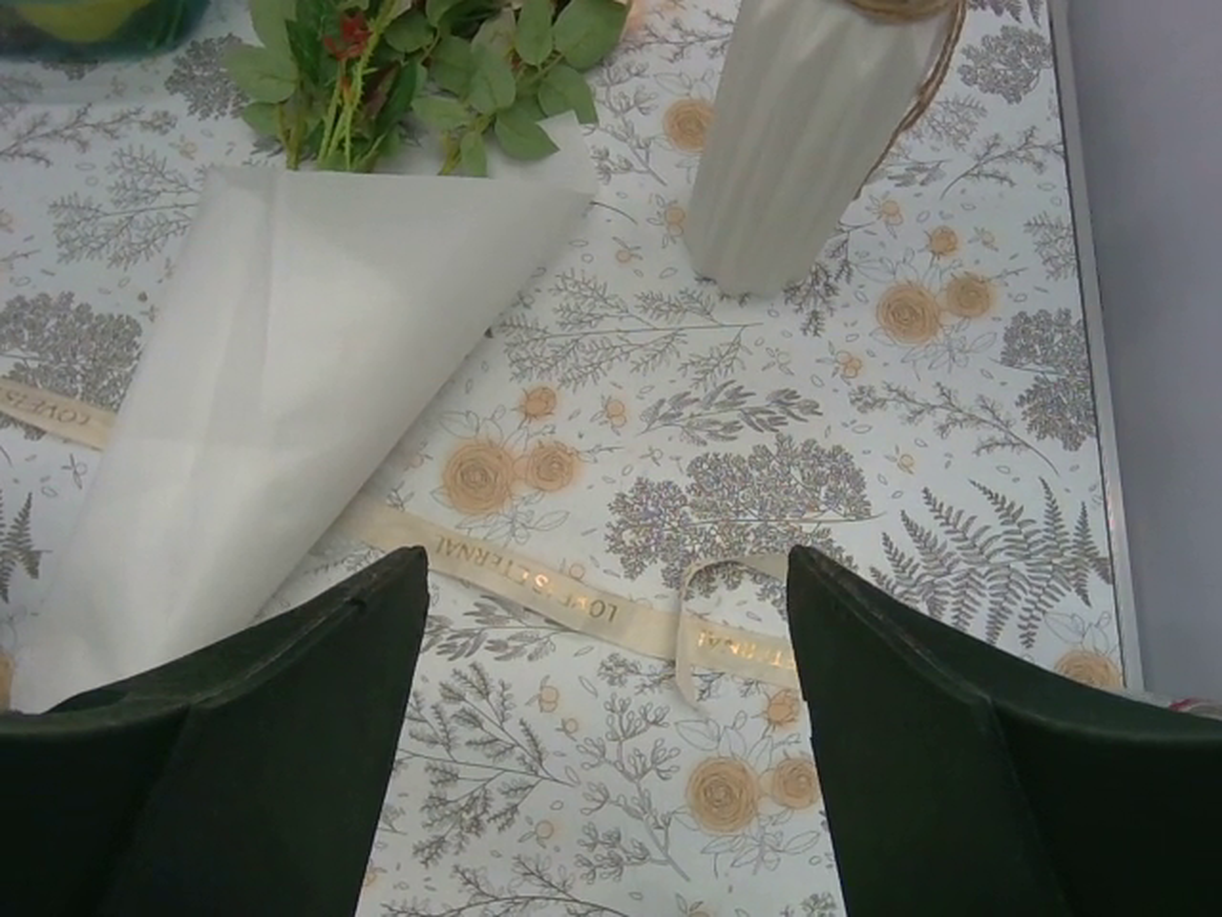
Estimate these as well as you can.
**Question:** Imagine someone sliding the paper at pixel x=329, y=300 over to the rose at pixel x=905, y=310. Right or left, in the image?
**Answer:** right

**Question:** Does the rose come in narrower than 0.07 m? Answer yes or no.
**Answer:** yes

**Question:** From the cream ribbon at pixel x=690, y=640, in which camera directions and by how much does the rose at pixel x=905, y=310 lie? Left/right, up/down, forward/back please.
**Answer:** right 0.138 m, up 0.193 m and forward 0.045 m

